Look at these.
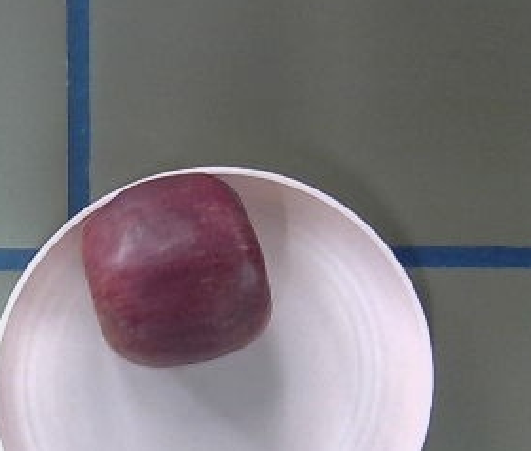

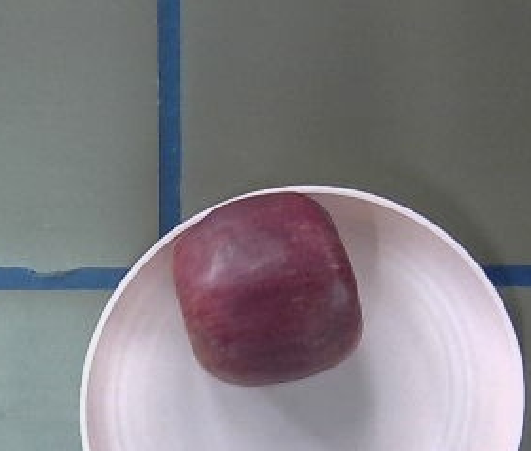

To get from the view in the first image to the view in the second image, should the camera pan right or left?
left
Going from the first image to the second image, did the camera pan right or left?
left
